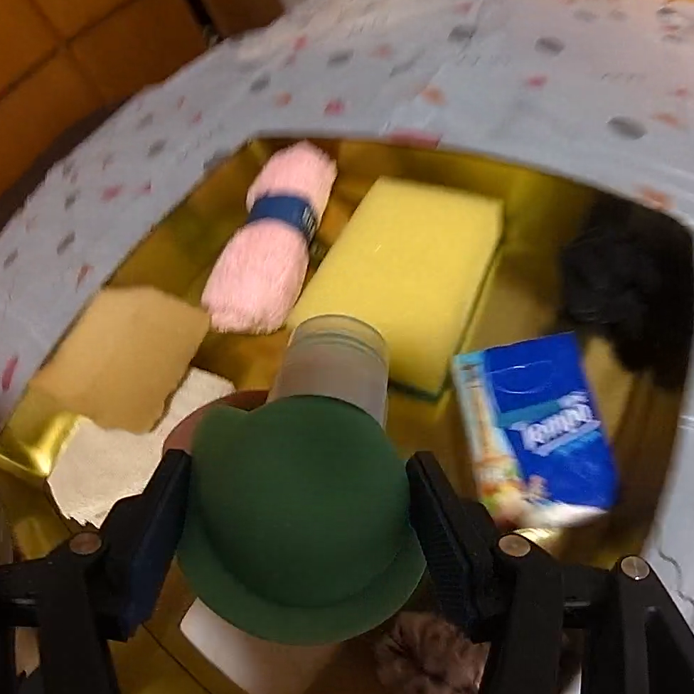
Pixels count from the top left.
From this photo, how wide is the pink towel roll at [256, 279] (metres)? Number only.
0.039
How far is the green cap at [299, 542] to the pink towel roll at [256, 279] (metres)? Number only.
0.143
